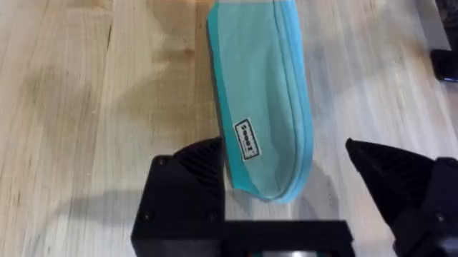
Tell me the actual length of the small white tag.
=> 1.3 inches
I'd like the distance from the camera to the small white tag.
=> 8.9 inches
